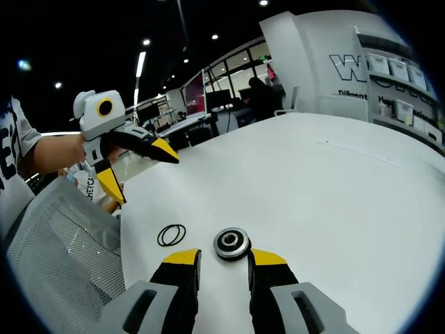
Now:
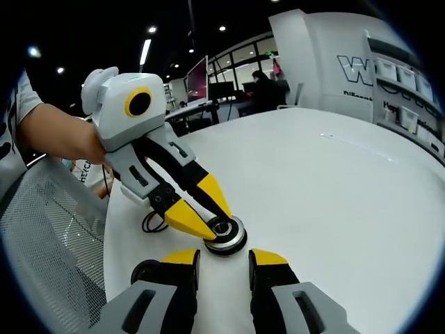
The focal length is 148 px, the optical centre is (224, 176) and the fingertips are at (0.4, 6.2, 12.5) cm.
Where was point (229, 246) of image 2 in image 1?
[235, 254]
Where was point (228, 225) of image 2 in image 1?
[235, 236]
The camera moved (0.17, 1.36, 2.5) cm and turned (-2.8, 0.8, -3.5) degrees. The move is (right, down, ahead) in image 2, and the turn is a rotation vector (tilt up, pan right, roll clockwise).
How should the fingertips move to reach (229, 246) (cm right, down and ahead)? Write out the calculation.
Match in image 1: (235, 254)
Lens distortion: small
Without the rotation = (235, 254) rotated by (2.8, -0.8, 3.5) degrees = (228, 245)
Parallax in x = 228 - 229 = -1 px, too small to triangulate
Depth ≈ 11.9 cm
Right of the camera ≈ 0.5 cm
Down from the camera ≈ 6.1 cm
From the fingertips = (right, down, depth) - fingertips = (0.5, 6.1, 11.9) - (0.4, 6.2, 12.5) = (0.1, -0.1, -0.6) cm
Between the fingers? yes
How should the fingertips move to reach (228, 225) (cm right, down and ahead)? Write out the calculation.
Match in image 1: (235, 236)
Lens distortion: small
Without the rotation = (235, 236) rotated by (2.8, -0.8, 3.5) degrees = (229, 228)
Parallax in y = 228 - 225 = 3 px, too small to triangulate
Depth ≈ 13.4 cm
Right of the camera ≈ 0.4 cm
Down from the camera ≈ 4.6 cm
From the fingertips = (right, down, depth) - fingertips = (0.4, 4.6, 13.4) - (0.4, 6.2, 12.5) = (0.0, -1.6, 0.9) cm
Between the fingers? maybe
